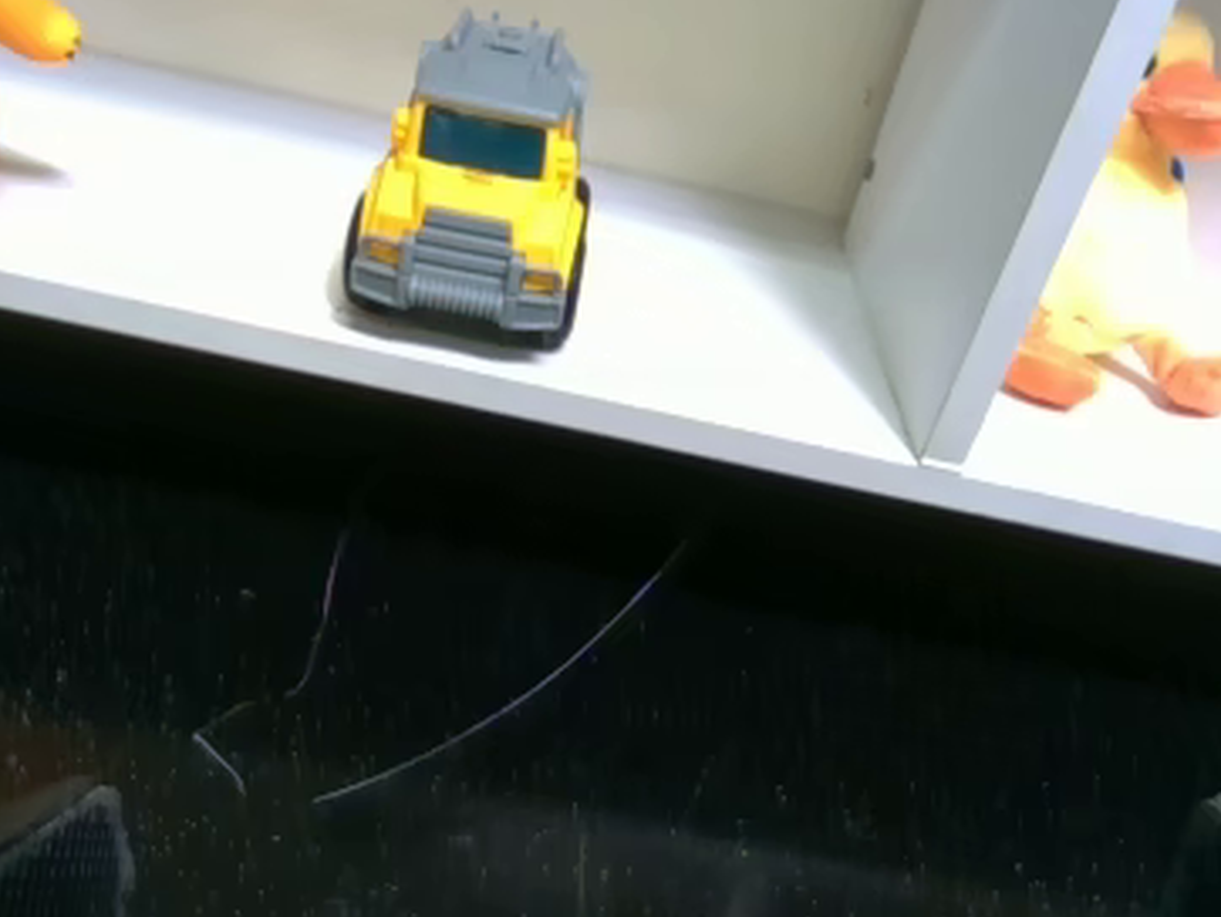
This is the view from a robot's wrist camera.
the yellow truck max extent: 78 millimetres
the yellow truck measured width: 53 millimetres
camera depth of the yellow truck: 274 millimetres
